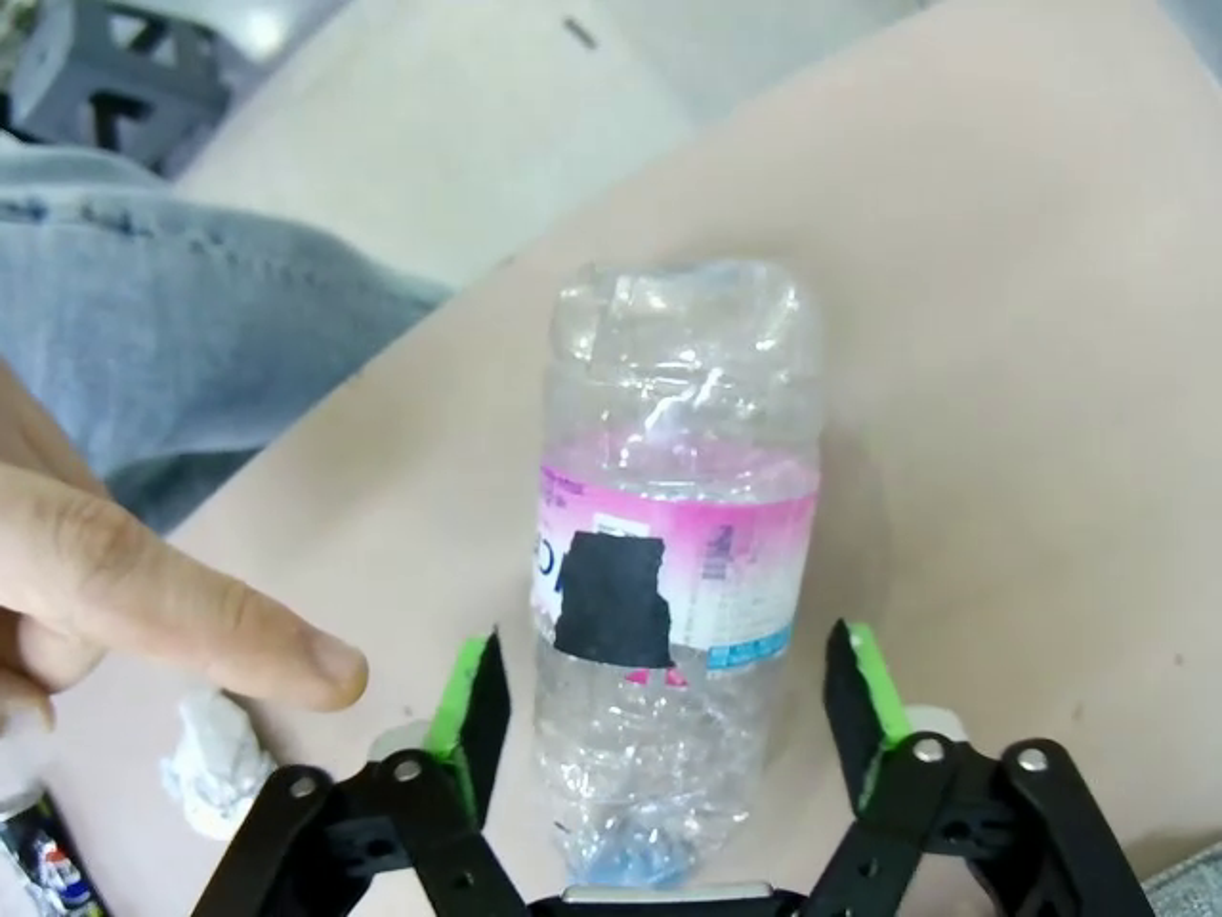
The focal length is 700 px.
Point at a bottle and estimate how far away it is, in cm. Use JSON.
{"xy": [680, 447], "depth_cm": 11.5}
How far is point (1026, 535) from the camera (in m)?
0.148
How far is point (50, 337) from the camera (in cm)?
27.4
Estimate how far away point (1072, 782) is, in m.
0.078
